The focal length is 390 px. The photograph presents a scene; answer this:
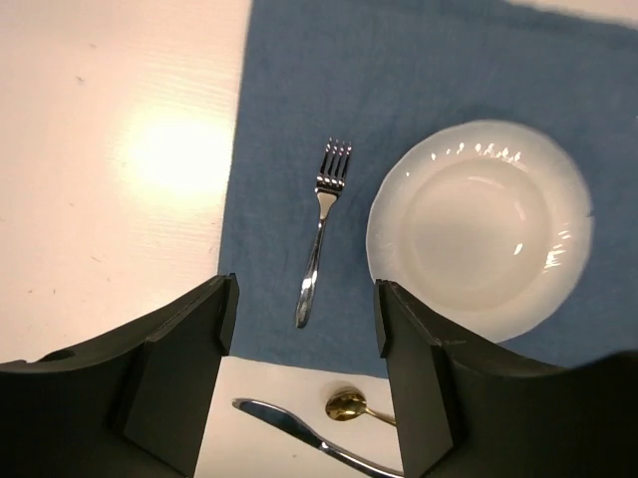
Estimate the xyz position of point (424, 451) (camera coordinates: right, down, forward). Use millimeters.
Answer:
(23, 46, 86)

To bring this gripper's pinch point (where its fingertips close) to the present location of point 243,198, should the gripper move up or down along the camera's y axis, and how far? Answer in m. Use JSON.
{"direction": "up", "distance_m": 0.059}

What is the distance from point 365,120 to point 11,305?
399 mm

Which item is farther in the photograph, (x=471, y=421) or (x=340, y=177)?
(x=340, y=177)

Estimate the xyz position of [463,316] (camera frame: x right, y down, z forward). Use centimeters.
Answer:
(14.0, 7.2, 38.0)

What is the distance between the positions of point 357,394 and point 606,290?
11.21 inches

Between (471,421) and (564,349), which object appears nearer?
(471,421)

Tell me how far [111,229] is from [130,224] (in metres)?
0.020

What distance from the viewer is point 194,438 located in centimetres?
11.1

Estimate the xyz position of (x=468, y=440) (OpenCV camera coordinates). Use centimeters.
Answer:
(2.5, 3.3, 6.5)

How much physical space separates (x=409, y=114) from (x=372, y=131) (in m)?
0.038

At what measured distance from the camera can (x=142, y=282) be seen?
15.48 inches

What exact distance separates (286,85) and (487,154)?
19.3 centimetres

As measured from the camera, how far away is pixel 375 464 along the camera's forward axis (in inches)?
17.51

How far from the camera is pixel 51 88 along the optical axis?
35.7cm

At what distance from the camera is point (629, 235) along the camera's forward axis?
0.396 meters

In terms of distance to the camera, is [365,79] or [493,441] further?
[365,79]

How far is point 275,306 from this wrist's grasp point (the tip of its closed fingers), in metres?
0.256

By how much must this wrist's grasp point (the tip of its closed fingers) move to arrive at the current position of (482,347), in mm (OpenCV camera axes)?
(41, 5, -67)

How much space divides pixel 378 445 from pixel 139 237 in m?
0.344

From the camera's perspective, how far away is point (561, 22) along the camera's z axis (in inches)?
13.87

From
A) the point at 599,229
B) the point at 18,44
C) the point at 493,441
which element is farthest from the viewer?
the point at 599,229

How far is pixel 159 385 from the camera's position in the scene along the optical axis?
0.282 feet

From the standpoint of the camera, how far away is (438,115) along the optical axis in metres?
0.365

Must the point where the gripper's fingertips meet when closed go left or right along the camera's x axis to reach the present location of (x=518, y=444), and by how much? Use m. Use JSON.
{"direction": "right", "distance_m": 0.033}

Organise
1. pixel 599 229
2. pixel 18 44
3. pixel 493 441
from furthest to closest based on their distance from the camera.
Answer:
pixel 599 229 → pixel 18 44 → pixel 493 441

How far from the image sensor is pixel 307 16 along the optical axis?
0.347m
